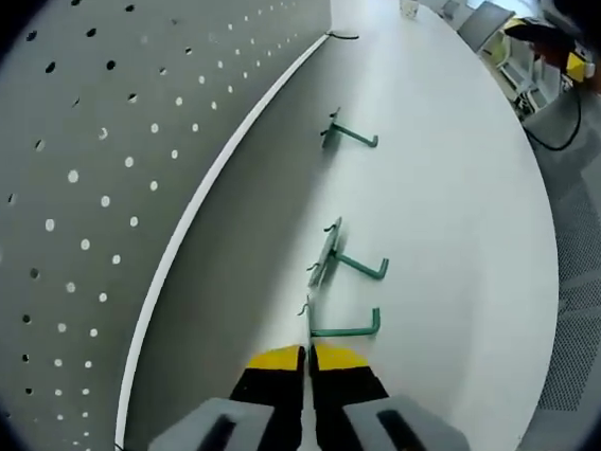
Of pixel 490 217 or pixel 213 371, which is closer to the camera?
pixel 213 371

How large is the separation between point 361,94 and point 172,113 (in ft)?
0.631

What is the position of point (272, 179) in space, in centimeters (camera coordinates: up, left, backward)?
(3.6, 2.1, -17.0)

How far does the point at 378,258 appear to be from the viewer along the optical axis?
136mm

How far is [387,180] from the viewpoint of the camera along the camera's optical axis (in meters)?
0.161

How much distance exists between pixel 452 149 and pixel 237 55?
0.211 meters

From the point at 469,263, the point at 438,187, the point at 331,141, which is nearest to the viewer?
the point at 469,263

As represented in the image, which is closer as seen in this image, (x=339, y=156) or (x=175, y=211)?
(x=175, y=211)

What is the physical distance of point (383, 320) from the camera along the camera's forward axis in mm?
120

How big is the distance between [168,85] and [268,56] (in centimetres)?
13.4

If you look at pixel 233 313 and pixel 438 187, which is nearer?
pixel 233 313

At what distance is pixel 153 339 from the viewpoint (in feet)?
0.409

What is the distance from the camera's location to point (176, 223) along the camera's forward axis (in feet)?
0.488

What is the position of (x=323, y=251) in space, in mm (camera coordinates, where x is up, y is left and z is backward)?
(-16, -14, -137)

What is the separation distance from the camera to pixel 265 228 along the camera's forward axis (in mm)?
153

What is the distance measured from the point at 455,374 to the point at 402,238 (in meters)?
0.104

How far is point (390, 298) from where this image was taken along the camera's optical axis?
12.5cm

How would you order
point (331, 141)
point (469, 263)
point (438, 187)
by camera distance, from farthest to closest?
point (331, 141)
point (438, 187)
point (469, 263)

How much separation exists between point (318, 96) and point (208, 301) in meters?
0.220

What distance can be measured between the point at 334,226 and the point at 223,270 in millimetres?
79

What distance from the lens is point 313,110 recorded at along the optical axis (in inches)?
8.00

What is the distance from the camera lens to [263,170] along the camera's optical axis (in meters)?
0.175

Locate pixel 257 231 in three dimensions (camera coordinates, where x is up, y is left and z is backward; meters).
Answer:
(-0.004, 0.030, -0.153)
